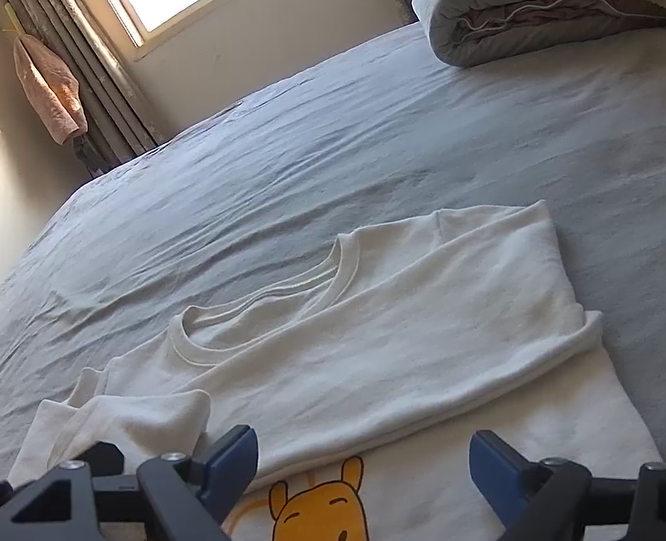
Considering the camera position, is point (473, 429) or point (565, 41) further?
point (565, 41)

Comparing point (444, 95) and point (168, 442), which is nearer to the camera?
point (168, 442)

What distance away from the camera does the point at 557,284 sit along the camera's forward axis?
0.190 metres

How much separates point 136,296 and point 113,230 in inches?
16.44

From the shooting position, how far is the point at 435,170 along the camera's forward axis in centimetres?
36.7

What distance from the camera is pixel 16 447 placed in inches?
13.85

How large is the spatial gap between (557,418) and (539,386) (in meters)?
0.018

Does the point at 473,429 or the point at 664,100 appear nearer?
the point at 473,429

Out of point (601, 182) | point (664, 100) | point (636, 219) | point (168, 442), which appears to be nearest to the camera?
point (168, 442)

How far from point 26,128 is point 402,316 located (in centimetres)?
263.9

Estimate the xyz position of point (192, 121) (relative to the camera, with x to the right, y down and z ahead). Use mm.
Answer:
(-766, -824, 2406)

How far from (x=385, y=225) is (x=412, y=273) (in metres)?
0.064

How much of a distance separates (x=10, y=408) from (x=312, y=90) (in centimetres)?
78.0

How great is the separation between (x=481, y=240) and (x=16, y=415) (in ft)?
1.575

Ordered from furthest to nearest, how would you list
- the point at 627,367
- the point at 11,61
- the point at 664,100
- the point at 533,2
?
the point at 11,61 → the point at 533,2 → the point at 664,100 → the point at 627,367

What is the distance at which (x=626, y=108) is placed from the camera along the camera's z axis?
0.313 m

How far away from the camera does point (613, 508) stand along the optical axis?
0.244ft

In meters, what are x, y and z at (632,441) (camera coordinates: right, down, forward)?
(0.099, 0.054, 0.125)

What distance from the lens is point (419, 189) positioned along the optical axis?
0.357m

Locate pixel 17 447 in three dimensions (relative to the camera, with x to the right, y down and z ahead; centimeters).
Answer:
(-30.8, 15.8, 35.3)

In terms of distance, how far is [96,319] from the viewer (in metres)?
0.476

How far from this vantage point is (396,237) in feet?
0.991

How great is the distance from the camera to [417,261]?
0.864ft
